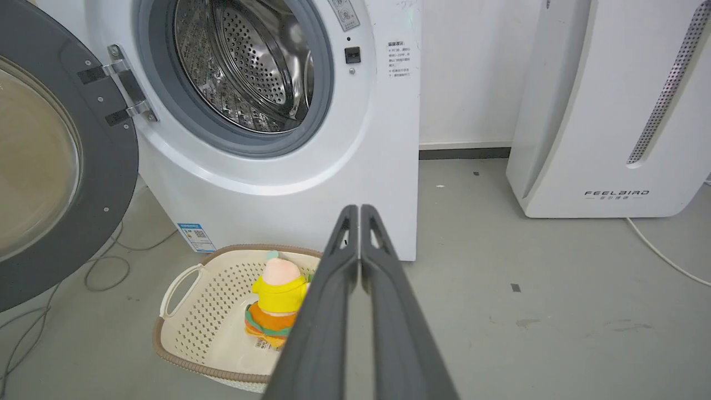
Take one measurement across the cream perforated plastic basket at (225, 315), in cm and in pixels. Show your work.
Real size ≈ 24.4 cm
Opposite edges: (201, 373), (256, 245)
Apparent size = √((256 − 201)² + (373 − 245)²) = 139 px
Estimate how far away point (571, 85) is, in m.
0.529
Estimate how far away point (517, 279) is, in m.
0.603
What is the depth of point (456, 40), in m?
0.779
